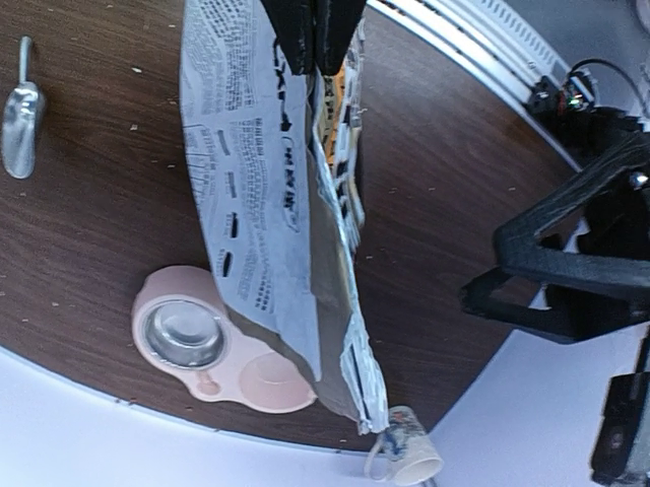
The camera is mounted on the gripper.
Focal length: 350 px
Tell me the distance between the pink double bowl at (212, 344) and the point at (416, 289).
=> 308 mm
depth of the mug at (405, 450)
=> 507 mm
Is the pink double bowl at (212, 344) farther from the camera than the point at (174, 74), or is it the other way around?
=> the pink double bowl at (212, 344)
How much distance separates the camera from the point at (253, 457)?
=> 574 mm
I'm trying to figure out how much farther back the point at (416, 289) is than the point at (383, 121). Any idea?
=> 108 mm
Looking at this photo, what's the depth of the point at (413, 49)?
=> 365 mm
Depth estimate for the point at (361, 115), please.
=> 389 mm
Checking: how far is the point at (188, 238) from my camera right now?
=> 414 mm
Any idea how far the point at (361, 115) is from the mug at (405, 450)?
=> 530 mm
